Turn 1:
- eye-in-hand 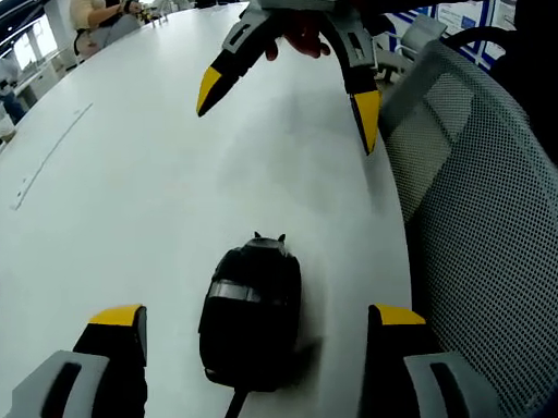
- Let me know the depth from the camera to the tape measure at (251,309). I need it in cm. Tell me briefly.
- 8.6 cm or so.
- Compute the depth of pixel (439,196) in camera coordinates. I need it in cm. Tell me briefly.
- Roughly 20.5 cm.
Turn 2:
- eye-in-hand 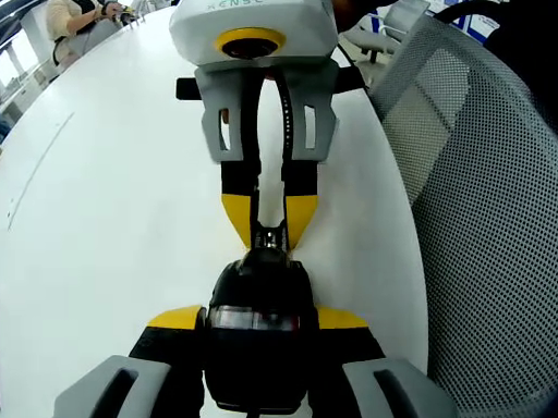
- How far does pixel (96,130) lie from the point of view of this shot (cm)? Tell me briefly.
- About 27.5 cm.
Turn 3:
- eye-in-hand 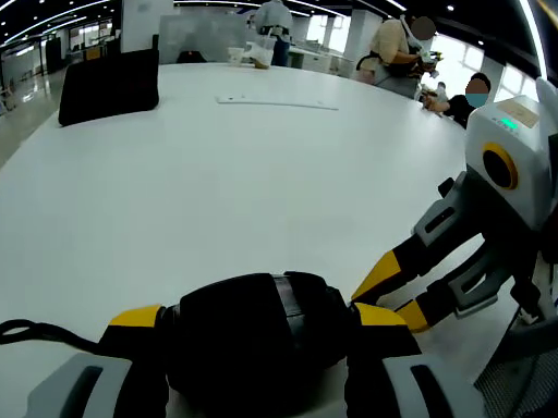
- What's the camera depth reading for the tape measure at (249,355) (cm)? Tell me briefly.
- Approximately 6.6 cm.
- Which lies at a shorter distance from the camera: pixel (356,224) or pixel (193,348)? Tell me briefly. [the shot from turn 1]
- Pixel (193,348) is in front.
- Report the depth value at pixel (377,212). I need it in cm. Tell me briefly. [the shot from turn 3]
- Maybe 26.2 cm.
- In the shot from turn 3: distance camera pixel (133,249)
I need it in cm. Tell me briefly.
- Looks like 16.4 cm.
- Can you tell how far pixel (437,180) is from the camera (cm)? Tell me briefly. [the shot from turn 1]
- It's roughly 21.1 cm from the lens.
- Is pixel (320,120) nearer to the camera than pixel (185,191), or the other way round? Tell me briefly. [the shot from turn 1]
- Pixel (185,191), by the look of it.
